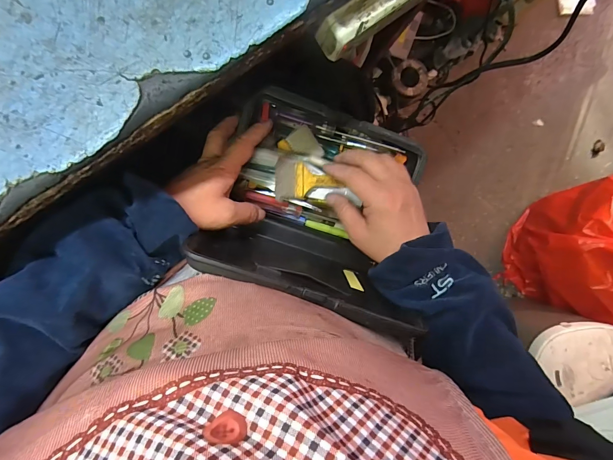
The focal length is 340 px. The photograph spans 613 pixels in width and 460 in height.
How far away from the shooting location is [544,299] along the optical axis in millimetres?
1094

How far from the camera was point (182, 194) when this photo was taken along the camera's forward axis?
325mm

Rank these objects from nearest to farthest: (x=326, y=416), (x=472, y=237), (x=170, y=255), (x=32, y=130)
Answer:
(x=326, y=416), (x=32, y=130), (x=170, y=255), (x=472, y=237)

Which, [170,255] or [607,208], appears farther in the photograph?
[607,208]

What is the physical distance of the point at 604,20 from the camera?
112.7 cm

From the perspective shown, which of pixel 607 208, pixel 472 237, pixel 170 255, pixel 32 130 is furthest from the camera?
pixel 472 237

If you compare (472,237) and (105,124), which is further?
(472,237)

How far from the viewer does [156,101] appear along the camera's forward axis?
0.23 metres

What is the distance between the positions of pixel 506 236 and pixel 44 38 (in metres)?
1.23

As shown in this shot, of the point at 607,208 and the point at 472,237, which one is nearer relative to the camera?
the point at 607,208

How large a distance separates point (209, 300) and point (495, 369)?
28.6 cm

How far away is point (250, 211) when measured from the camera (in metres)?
0.37

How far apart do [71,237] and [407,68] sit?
0.99 m

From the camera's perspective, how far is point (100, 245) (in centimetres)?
27.1

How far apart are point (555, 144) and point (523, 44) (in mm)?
337

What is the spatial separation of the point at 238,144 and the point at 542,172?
1.16m

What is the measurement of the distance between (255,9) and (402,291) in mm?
287

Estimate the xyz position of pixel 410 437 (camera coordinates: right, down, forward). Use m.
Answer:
(0.046, 0.092, 0.151)

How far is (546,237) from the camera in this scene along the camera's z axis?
958 millimetres

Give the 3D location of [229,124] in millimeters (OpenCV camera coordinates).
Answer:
(-92, -126, 407)

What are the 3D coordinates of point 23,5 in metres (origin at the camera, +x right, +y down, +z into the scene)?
(-0.179, -0.142, 0.216)

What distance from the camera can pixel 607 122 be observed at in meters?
1.16

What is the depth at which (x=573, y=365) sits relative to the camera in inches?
31.81
